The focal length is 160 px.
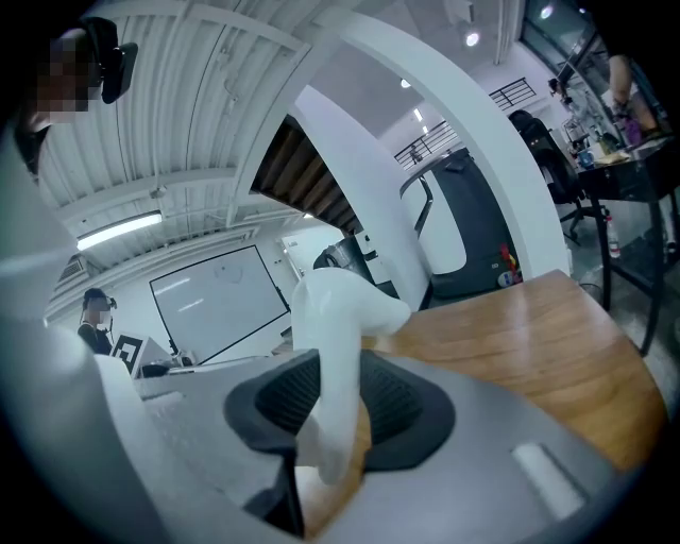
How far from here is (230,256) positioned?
4.970 ft

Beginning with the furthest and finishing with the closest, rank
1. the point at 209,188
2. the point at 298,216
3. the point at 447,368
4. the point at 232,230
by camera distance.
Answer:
the point at 298,216 → the point at 232,230 → the point at 209,188 → the point at 447,368

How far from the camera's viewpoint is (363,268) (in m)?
2.22

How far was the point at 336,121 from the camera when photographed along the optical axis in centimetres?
161.7

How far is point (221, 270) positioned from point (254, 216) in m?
1.65

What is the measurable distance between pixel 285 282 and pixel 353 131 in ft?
10.18

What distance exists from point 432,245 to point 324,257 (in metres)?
0.85

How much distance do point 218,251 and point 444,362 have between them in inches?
148.02

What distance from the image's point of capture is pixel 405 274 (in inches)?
47.30

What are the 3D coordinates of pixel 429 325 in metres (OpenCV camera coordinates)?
(0.236, 0.148, 0.384)

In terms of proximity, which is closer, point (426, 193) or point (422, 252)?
point (426, 193)

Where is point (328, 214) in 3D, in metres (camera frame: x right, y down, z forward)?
(-0.239, -1.065, 2.934)

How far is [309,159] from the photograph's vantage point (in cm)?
202.0

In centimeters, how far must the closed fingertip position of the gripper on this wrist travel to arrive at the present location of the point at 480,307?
41.3

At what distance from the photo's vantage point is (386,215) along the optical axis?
1379 mm

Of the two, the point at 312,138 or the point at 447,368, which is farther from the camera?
the point at 312,138

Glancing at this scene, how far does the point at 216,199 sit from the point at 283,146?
54.25 inches

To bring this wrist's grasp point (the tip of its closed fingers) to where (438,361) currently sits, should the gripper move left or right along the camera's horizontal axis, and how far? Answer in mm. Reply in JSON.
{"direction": "right", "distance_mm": 194}

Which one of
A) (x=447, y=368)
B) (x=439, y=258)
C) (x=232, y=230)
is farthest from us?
(x=232, y=230)

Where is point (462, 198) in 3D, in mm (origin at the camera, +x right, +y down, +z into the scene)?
(817, -486, 875)

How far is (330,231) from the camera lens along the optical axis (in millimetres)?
4788

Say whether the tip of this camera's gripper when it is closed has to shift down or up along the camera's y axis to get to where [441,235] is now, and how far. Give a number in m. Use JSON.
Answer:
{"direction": "up", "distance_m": 0.312}

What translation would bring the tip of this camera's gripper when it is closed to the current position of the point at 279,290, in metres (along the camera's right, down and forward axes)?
(-0.694, 0.180, 1.644)

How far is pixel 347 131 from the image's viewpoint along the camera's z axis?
1.74 meters

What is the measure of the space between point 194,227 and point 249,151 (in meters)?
1.90

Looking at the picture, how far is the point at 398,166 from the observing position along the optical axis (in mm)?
3050
